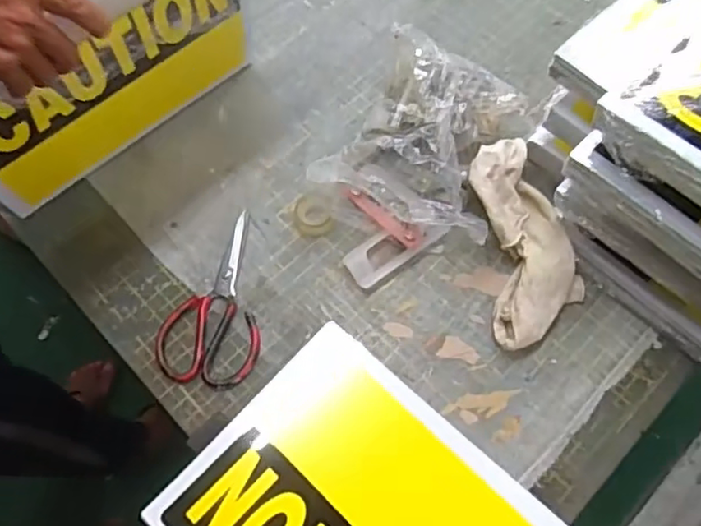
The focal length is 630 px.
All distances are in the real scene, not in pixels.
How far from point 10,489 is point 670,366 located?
4.385ft

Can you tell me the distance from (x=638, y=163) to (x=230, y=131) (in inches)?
20.24

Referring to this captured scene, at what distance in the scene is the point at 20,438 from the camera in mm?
846

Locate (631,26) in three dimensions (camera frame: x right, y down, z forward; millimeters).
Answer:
(283, -238, 624)

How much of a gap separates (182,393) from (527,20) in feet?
2.249

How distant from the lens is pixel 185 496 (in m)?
0.606

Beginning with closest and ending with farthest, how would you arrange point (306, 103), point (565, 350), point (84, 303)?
1. point (565, 350)
2. point (84, 303)
3. point (306, 103)

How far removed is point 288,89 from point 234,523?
1.817 feet

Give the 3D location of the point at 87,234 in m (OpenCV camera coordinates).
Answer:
(-0.315, -0.034, 0.775)

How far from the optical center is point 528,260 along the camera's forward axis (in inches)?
26.65

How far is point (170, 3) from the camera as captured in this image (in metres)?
0.673

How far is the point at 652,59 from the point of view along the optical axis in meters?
0.589

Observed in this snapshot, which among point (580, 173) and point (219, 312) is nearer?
point (580, 173)

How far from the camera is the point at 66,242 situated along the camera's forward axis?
772 mm

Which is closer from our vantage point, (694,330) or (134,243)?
(694,330)

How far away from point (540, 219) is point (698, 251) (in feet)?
0.621

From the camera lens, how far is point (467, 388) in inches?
26.26

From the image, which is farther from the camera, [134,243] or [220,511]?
[134,243]

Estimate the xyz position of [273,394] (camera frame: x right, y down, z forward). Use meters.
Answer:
(-0.077, 0.131, 0.640)

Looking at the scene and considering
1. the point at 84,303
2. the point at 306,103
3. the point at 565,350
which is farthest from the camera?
the point at 306,103

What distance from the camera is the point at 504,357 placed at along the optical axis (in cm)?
67.7

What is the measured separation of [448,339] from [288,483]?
22.4cm

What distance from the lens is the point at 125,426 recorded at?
144.8 cm
